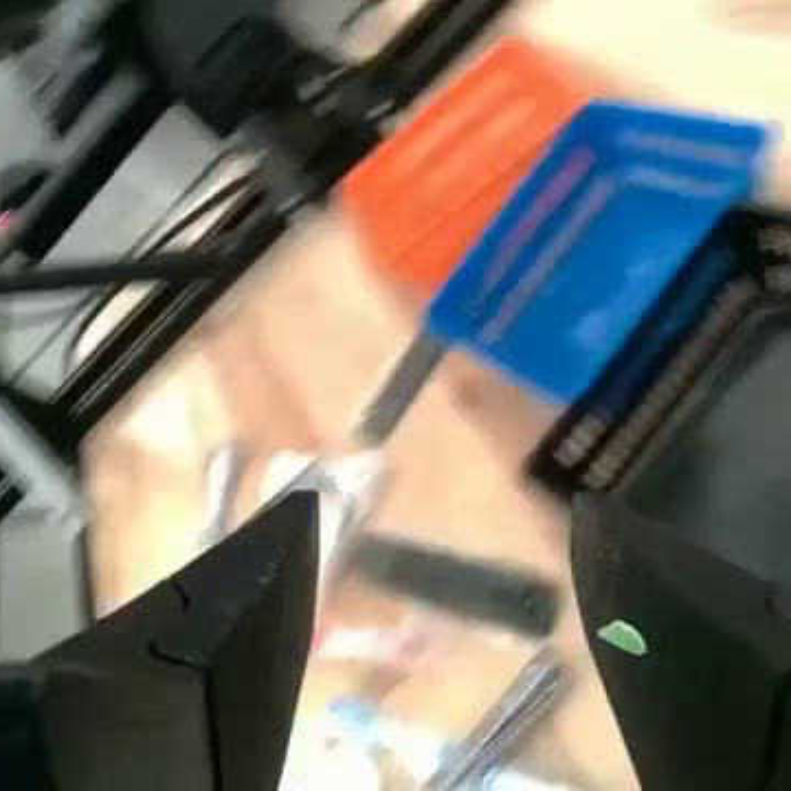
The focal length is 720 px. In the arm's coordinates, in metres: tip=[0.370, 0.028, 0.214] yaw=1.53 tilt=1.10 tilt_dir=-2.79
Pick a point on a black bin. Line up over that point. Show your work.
Black bin: pixel (776, 376)
Where the gripper would land: (784, 738)
Error right in the picture ~ 0.039 m
Error up in the picture ~ 0.142 m
Picture right, in the arm's axes = (cos(yaw), sin(yaw)) = (cos(1.53), sin(1.53)) = (0.041, 0.999)
Picture up, in the arm's axes = (-sin(yaw), cos(yaw)) = (-0.999, 0.041)
Move = error right * picture right + error up * picture up = 0.039 * (0.041, 0.999) + 0.142 * (-0.999, 0.041) = (-0.140, 0.045) m
Goal = tip + move = (0.370, 0.028) + (-0.140, 0.045) = (0.230, 0.073) m
Distance to move = sqrt((-0.140)**2 + 0.045**2) = 0.147 m
Already lined up (within 0.02 m)? 0.147 >= 0.02, so no
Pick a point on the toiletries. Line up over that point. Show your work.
Toiletries: pixel (400, 548)
Where the gripper would land: (784, 738)
Error right in the picture ~ -0.164 m
Error up in the picture ~ 0.113 m
Picture right, in the arm's axes = (cos(yaw), sin(yaw)) = (cos(1.53), sin(1.53)) = (0.041, 0.999)
Picture up, in the arm's axes = (-sin(yaw), cos(yaw)) = (-0.999, 0.041)
Move = error right * picture right + error up * picture up = -0.164 * (0.041, 0.999) + 0.113 * (-0.999, 0.041) = (-0.120, -0.159) m
Goal = tip + move = (0.370, 0.028) + (-0.120, -0.159) = (0.250, -0.131) m
Distance to move = sqrt((-0.120)**2 + (-0.159)**2) = 0.199 m
Already lined up (within 0.02 m)? 0.199 >= 0.02, so no
